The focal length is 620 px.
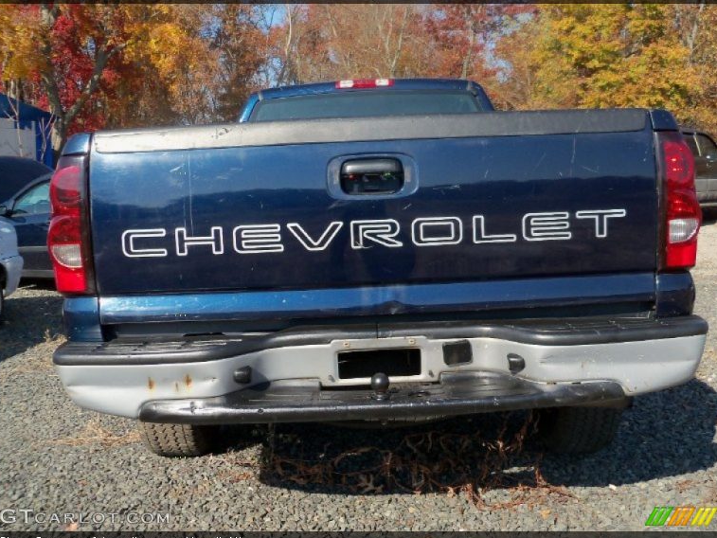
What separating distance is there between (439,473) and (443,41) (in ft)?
80.0

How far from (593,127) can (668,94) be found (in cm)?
1536

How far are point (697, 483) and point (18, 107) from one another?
1849cm

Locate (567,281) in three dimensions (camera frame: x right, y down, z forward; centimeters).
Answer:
(85, 5, 249)

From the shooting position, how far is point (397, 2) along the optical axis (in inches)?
986

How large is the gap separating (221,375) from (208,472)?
3.45ft

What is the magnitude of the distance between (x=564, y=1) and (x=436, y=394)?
52.5ft

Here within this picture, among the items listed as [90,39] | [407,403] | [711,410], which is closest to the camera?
[407,403]

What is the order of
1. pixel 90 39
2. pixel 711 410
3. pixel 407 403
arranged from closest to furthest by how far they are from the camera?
pixel 407 403 → pixel 711 410 → pixel 90 39

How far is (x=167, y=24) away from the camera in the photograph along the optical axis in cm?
1711

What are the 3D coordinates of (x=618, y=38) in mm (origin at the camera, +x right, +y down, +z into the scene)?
(6465, -5724, 15247)

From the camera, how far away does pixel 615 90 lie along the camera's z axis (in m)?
15.4

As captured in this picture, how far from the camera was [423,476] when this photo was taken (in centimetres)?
298

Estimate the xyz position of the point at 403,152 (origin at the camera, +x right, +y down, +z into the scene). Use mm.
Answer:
(178, -464, 2466)

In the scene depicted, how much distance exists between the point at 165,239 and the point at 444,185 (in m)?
1.13

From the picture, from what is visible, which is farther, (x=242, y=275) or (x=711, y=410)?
(x=711, y=410)

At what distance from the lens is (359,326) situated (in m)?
2.49

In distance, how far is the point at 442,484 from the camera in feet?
9.82

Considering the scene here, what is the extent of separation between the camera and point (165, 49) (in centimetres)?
1722

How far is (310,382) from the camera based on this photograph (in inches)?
96.4

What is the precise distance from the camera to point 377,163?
2465 mm

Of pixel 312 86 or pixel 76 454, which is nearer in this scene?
pixel 76 454

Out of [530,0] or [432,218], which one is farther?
[530,0]
